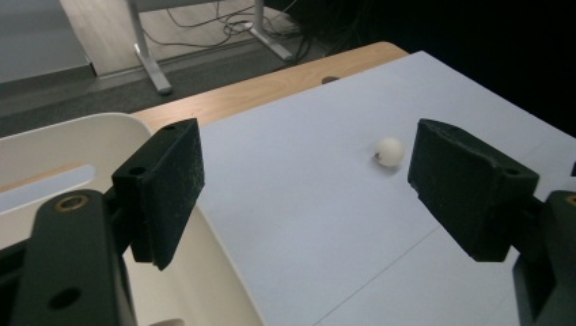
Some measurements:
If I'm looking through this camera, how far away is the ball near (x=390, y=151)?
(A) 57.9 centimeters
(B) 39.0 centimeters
B

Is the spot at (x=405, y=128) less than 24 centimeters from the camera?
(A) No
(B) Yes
A

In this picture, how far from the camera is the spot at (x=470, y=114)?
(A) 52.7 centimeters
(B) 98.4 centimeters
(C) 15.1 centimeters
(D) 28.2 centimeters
A

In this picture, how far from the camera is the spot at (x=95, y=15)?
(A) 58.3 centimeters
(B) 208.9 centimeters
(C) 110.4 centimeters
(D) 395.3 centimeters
B

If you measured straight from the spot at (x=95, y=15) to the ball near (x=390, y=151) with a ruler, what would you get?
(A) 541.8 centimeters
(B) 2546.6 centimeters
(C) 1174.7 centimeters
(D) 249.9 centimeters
D

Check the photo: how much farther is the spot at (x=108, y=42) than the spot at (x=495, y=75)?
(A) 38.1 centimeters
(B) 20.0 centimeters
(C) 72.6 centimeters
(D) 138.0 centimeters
C

